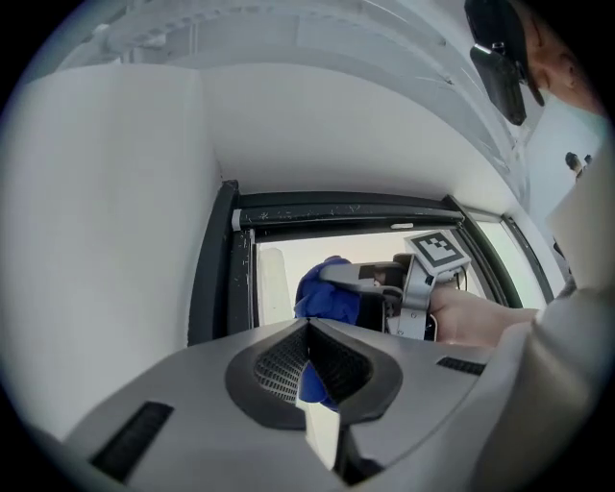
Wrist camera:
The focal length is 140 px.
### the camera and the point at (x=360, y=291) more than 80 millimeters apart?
Yes

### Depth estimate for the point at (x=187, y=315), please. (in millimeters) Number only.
147

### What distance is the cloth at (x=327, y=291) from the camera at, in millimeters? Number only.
173

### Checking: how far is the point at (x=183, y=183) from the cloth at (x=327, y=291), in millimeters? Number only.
247

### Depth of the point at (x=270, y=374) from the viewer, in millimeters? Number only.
61

